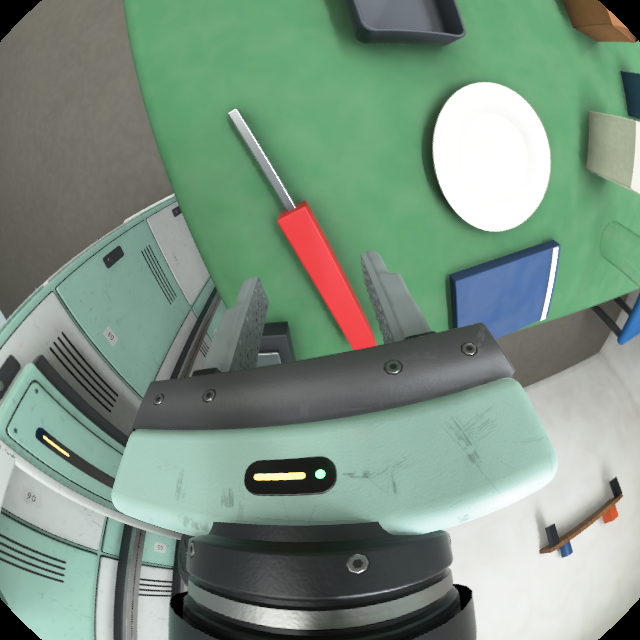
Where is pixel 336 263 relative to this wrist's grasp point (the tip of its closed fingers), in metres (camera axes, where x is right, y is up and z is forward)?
(0.020, 0.027, 0.080)

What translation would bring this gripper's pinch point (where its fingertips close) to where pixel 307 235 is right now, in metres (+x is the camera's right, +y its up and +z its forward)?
(-0.006, 0.048, 0.060)

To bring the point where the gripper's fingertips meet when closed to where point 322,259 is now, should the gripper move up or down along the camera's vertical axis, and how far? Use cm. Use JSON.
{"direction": "up", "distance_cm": 3.0}

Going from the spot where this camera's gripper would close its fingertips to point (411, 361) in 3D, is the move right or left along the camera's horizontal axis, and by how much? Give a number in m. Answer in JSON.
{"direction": "right", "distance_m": 0.027}

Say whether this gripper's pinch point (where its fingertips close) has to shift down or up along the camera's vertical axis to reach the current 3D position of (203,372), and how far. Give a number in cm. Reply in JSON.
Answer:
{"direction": "down", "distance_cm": 4.4}

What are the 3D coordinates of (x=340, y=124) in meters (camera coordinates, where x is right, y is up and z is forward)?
(0.017, 0.166, 0.173)

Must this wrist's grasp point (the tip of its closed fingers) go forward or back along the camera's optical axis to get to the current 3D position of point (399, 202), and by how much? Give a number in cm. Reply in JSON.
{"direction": "forward", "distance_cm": 6.8}

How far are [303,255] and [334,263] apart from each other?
0.029 m

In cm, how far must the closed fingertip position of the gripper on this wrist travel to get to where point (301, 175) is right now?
11.6

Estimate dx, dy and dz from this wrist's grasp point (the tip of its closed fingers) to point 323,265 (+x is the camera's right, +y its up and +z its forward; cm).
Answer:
(0.8, 2.5, 7.9)

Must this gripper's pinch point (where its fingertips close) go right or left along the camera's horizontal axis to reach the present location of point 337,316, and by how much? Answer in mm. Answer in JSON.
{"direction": "right", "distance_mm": 23}

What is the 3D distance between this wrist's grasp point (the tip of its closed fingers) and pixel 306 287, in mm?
126

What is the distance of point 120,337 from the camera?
361 mm

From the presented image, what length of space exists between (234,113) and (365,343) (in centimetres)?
27.0

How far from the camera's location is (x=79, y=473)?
165 mm

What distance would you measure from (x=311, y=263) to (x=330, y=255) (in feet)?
0.062

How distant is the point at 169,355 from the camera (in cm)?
49.7

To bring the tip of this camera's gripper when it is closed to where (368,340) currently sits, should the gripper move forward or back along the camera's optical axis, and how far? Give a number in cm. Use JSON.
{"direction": "forward", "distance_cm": 14.0}

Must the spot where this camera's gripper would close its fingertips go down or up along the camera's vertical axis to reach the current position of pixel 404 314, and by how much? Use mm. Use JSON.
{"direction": "down", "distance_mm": 23}

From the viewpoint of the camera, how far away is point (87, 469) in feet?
0.586
